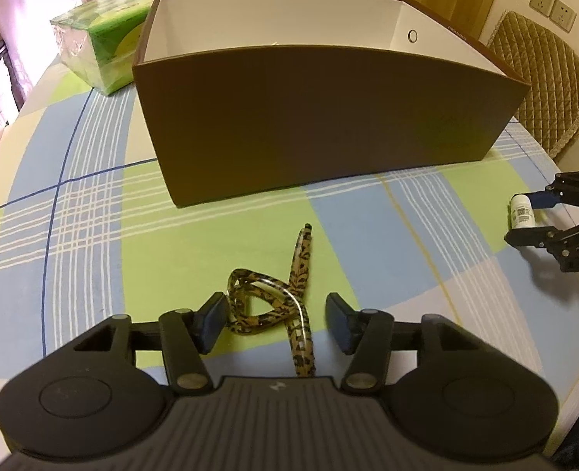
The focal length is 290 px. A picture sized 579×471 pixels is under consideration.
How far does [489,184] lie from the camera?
0.262 m

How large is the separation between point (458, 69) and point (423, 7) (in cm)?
23.5

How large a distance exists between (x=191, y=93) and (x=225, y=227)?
99 millimetres

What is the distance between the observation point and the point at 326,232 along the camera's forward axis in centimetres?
20.8

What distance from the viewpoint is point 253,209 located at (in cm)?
21.2

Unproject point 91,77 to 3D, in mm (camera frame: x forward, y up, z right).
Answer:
(264, 202, -253)

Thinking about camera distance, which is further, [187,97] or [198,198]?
[198,198]

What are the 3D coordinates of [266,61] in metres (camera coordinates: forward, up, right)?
(0.125, 0.087, -0.011)

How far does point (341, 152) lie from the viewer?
0.205m

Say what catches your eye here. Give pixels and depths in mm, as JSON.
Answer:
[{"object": "checked tablecloth", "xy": [90, 214], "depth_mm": 193}]

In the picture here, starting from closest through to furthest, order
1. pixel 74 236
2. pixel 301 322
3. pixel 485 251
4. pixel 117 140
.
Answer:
1. pixel 301 322
2. pixel 74 236
3. pixel 485 251
4. pixel 117 140

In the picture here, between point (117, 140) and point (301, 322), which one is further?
point (117, 140)

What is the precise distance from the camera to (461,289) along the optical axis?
193mm

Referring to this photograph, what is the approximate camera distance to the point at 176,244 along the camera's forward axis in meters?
0.190

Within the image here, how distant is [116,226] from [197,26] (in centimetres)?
26.6

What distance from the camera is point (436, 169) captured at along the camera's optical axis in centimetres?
25.9

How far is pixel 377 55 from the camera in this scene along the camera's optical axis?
0.446ft

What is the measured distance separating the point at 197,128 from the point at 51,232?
0.159 metres
